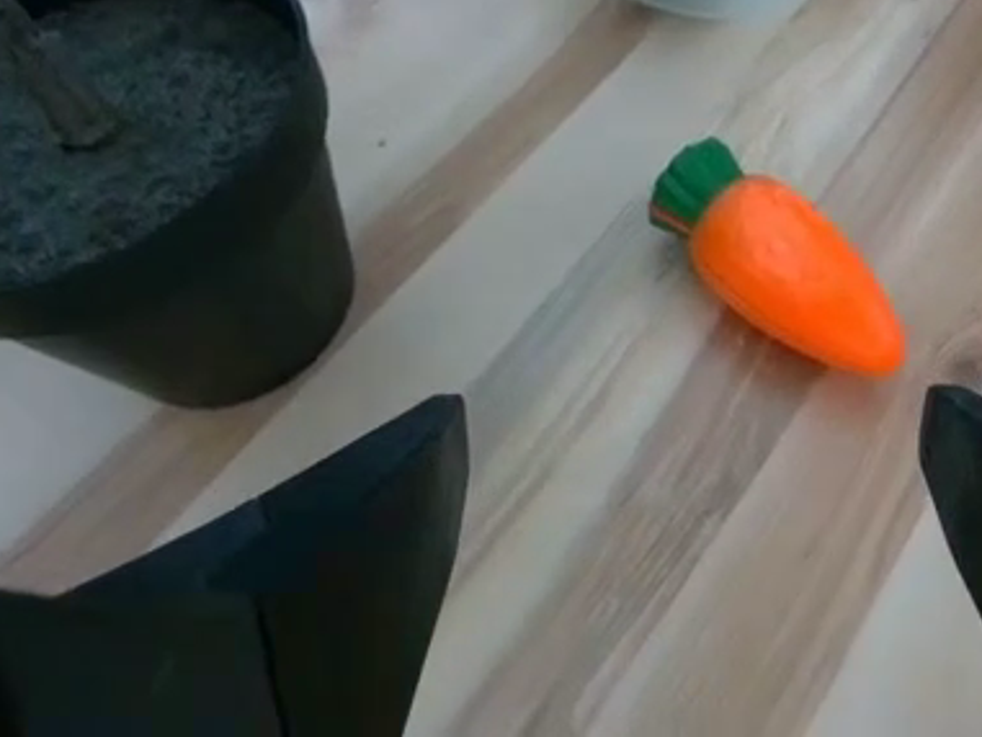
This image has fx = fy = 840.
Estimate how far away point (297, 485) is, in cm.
7.8
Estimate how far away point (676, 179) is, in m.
0.264
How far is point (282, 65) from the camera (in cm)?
22.5
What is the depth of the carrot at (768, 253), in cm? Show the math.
Real size ≈ 9.1 cm
Endpoints: (675, 160), (889, 373)
Size in pixels = sqrt((889 - 675)^2 + (373 - 160)^2) = 302 px
Distance = focal length * real size / size in pixels = 840 * 9.1 / 302 = 25.3 cm
